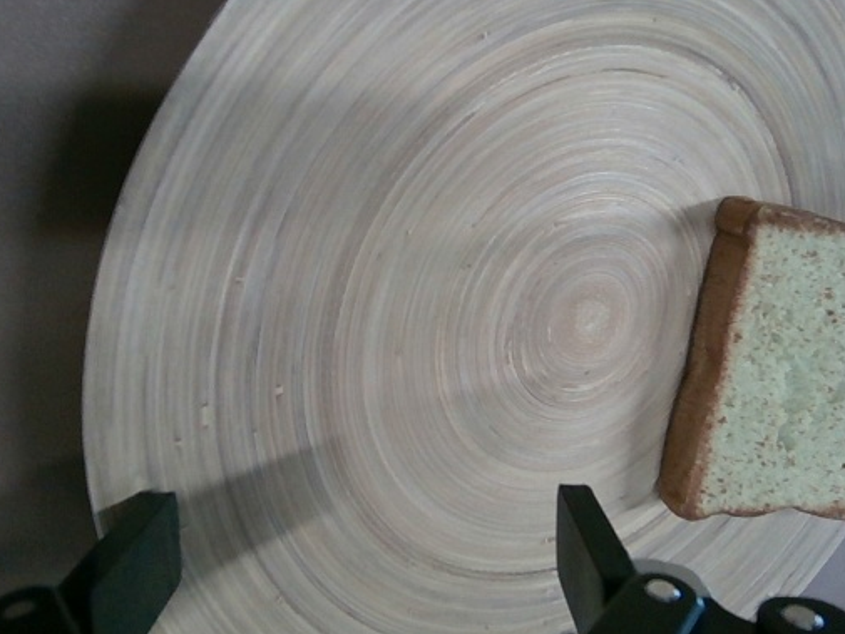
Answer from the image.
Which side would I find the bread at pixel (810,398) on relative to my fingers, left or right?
right
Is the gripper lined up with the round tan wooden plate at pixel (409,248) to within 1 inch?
no
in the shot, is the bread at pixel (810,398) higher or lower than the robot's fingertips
higher
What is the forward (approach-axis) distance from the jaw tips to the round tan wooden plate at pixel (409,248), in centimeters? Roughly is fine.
1 centimeter
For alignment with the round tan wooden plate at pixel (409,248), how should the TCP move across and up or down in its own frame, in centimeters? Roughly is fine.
right: 1 centimeter; up: 6 centimeters
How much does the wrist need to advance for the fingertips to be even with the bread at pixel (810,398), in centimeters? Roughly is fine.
8 centimeters
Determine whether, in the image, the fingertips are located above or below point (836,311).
below
